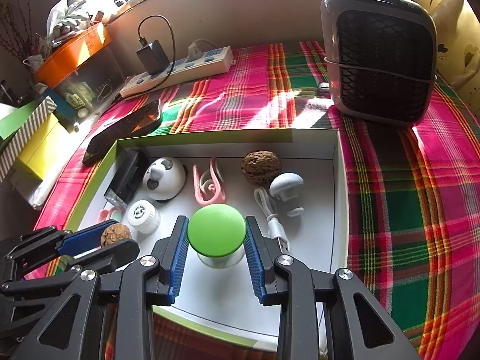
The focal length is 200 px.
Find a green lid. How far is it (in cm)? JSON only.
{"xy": [216, 228], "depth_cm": 10.8}
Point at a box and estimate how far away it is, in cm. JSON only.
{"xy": [216, 303], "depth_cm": 11.9}
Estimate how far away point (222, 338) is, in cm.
7.6
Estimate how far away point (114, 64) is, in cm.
50.1
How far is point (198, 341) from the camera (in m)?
0.105
